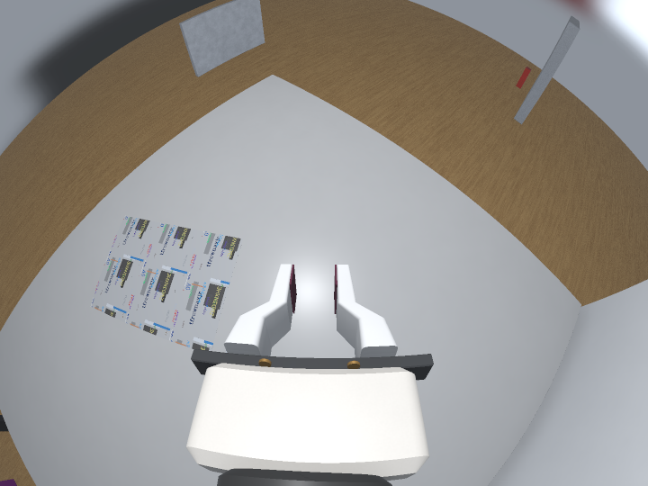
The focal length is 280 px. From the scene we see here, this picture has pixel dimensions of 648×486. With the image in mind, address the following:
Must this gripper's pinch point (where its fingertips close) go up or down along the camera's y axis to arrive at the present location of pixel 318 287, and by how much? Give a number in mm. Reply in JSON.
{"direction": "down", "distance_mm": 53}

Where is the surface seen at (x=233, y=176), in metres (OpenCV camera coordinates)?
(-0.185, -0.136, 0.546)

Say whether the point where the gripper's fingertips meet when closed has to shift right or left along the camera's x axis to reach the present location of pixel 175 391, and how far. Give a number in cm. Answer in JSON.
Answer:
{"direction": "left", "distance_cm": 24.2}

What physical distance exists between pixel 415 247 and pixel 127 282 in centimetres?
55.0

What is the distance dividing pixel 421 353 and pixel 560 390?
32.2 cm

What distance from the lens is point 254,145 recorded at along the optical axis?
22.91 inches

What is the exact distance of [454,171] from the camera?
164.0cm

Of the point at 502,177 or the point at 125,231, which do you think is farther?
the point at 502,177

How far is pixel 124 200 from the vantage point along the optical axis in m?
0.524

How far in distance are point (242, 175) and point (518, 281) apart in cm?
59.9

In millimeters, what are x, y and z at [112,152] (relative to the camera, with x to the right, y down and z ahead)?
(-1676, -715, 1705)

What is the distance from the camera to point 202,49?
1869 millimetres

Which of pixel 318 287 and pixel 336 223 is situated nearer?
pixel 318 287

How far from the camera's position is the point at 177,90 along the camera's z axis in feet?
6.520

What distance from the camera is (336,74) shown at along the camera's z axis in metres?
2.038

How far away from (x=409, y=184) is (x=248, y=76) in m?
2.112

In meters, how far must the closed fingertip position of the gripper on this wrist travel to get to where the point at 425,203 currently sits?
0.438

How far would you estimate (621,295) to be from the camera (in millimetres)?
331

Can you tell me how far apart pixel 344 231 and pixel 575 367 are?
1.790 ft

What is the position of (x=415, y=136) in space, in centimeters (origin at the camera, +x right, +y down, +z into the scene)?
(62.1, -72.5, 175.3)

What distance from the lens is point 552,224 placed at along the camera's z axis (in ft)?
4.947

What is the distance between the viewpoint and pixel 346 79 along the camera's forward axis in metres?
2.006

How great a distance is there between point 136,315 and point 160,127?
193.6 centimetres

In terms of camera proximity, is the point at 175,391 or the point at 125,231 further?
the point at 125,231

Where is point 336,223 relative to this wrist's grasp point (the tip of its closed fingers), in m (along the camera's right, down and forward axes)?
(0.027, -0.055, 0.353)
